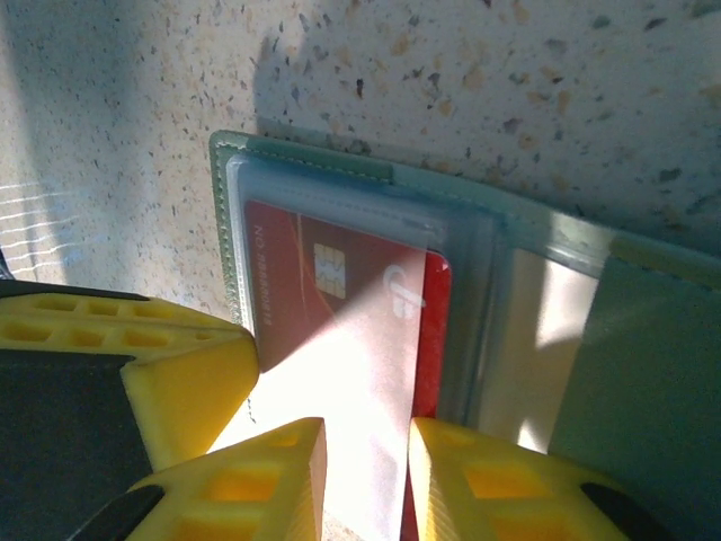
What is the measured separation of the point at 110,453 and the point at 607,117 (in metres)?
0.110

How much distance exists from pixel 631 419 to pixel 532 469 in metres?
0.016

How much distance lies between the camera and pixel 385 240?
0.256ft

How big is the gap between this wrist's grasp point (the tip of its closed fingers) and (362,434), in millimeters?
11

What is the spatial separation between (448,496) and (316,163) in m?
0.071

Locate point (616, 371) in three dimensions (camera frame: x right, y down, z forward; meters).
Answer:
(0.037, 0.014, 0.063)

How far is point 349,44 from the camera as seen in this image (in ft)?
0.285

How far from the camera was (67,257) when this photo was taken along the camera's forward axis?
30.4 cm

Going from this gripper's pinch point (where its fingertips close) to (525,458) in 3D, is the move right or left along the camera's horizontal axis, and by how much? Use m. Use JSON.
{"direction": "right", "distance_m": 0.025}

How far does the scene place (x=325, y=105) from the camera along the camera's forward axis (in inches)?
3.80

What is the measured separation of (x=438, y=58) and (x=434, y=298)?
0.041 meters

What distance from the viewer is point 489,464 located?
70 mm

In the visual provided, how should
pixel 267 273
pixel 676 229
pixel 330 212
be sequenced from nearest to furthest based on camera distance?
pixel 676 229
pixel 330 212
pixel 267 273

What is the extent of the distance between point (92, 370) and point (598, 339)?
9.1 centimetres

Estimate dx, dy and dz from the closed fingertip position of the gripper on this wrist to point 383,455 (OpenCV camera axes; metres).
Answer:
(0.003, 0.007, 0.007)

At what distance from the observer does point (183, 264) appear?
17.4 centimetres

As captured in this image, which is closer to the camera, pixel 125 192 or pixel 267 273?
pixel 267 273

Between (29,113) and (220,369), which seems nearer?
(220,369)

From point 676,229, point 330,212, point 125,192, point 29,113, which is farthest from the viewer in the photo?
point 29,113

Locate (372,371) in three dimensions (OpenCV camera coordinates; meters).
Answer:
(0.002, 0.020, 0.093)

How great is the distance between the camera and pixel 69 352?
93 millimetres

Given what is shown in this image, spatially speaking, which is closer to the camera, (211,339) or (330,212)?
(330,212)

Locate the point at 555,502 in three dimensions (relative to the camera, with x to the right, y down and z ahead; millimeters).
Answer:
(26, 30, 58)

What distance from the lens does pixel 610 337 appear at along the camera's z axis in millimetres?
62

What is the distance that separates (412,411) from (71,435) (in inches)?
2.72

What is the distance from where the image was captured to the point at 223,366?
0.366 feet

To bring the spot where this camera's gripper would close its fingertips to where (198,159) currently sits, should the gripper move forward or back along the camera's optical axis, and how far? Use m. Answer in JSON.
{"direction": "forward", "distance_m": 0.047}
